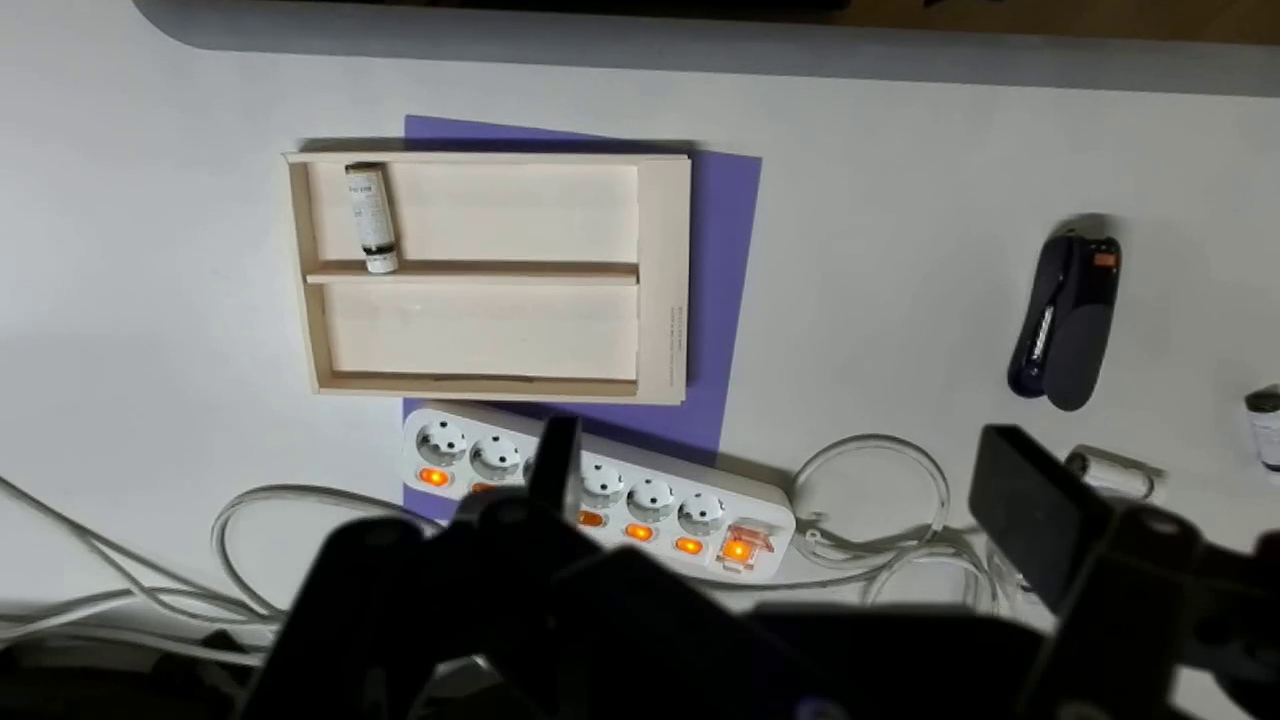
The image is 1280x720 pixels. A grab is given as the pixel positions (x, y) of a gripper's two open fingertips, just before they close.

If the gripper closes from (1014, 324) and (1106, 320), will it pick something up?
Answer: Yes

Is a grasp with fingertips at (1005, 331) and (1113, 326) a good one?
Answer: Yes

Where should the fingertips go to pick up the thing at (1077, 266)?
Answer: [[1019, 278], [1120, 288]]

